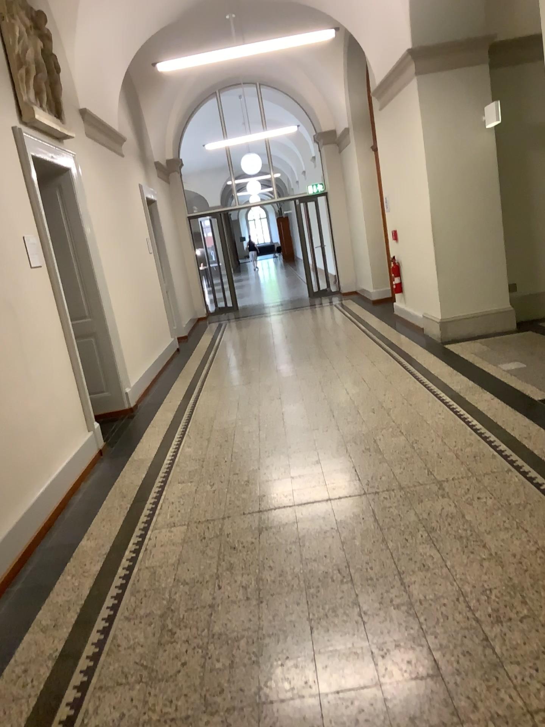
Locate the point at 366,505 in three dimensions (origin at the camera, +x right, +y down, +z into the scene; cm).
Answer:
(49, 77, 321)

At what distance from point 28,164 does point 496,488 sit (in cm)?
368

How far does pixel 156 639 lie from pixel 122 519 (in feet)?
3.92

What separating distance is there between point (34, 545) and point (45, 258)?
2008 millimetres

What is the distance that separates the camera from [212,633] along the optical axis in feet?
7.75

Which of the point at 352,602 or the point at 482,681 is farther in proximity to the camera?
the point at 352,602

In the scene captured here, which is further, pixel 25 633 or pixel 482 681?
pixel 25 633

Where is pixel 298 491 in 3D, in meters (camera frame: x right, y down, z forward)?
(0.14, 0.76, 3.53)

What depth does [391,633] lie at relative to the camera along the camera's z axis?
2.19 metres

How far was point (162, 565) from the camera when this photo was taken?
294 centimetres

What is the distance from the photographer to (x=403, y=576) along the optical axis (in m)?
2.53

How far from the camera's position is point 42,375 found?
400cm

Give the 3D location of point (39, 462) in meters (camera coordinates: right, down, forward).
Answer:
(-1.44, 0.62, 3.71)

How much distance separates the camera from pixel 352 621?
7.52 feet

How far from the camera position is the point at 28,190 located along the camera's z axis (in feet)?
13.7

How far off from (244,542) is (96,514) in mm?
1091

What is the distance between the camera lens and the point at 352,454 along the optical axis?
3949mm

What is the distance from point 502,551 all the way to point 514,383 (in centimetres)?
251

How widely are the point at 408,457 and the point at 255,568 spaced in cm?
138

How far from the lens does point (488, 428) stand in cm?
398
